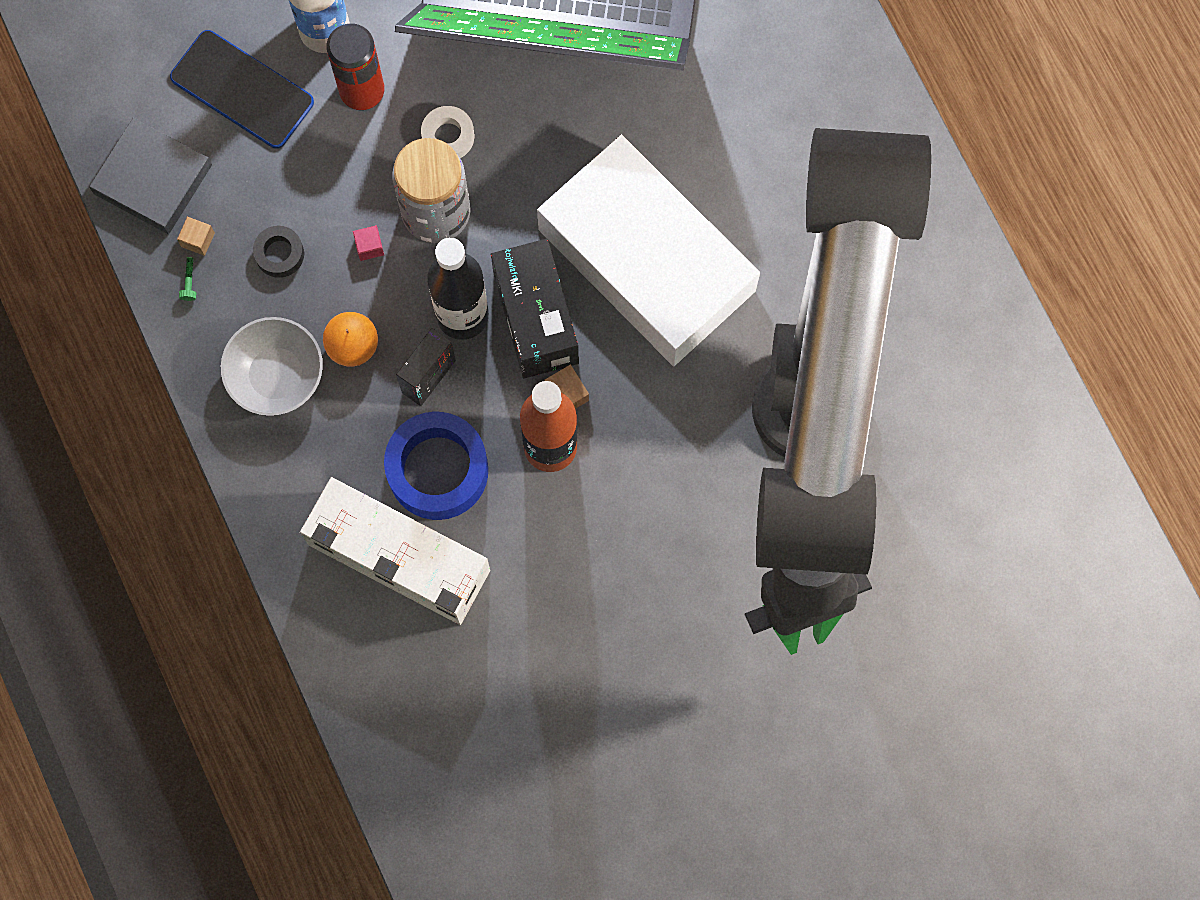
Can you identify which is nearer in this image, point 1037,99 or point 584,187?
point 584,187

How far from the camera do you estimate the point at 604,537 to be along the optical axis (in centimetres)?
249.3

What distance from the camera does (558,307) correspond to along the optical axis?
2472 millimetres

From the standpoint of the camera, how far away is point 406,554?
2.407 m

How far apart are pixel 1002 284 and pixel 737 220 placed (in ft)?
1.020

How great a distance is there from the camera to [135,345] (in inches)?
124.96

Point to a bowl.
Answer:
(271, 366)

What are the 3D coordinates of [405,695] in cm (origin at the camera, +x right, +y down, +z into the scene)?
(-21.3, 26.8, 245.3)

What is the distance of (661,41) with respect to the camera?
2.561 meters

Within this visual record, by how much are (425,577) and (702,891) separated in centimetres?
44.9

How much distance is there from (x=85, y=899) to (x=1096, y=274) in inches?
64.91

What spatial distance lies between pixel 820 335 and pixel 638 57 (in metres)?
0.559

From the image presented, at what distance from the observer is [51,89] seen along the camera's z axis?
8.557 ft

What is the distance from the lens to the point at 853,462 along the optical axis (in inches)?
79.54

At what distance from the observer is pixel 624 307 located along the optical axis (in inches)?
98.95

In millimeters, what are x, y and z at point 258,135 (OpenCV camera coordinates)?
(-394, -363, 2588)

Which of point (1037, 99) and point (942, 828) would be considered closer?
point (942, 828)

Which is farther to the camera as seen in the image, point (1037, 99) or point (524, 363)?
point (1037, 99)
